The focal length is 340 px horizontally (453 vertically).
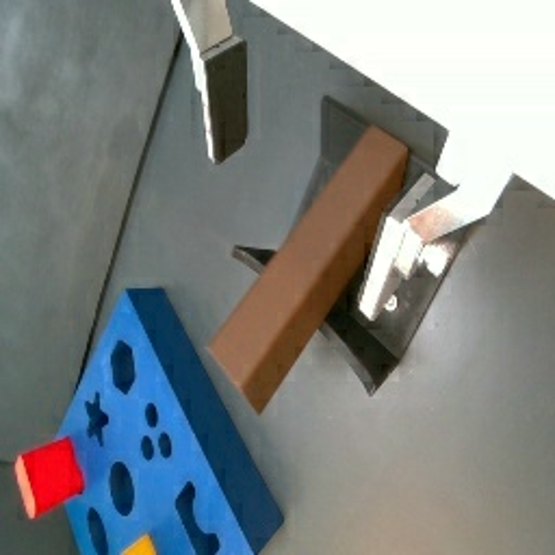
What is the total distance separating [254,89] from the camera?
0.325m

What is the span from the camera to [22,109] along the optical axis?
0.359 m

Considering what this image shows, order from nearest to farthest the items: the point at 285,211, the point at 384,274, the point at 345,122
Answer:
the point at 384,274
the point at 345,122
the point at 285,211

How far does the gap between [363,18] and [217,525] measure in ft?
0.984

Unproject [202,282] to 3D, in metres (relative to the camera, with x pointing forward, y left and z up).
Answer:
(0.361, 0.072, -0.003)

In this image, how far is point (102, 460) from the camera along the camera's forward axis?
37.3 cm

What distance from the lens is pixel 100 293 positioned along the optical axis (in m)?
0.446

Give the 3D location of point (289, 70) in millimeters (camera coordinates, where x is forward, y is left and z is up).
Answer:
(306, -17, 142)

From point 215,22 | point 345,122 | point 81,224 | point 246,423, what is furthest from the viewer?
point 81,224

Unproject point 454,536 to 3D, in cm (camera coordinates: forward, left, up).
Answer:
(23.9, -13.0, -13.7)

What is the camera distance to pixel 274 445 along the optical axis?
316mm

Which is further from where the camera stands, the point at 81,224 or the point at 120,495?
the point at 81,224

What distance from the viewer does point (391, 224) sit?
0.342ft

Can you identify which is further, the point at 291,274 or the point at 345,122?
the point at 345,122

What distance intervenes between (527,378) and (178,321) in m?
0.312

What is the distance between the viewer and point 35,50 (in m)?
0.344

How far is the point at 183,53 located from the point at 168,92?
36 millimetres

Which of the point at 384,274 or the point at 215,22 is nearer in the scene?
the point at 384,274

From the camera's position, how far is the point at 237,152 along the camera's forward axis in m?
0.336

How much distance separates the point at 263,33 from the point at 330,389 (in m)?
0.253

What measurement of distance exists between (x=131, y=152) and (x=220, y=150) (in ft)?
0.914

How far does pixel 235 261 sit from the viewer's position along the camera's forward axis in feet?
1.110

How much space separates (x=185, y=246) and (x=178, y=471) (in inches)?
6.79
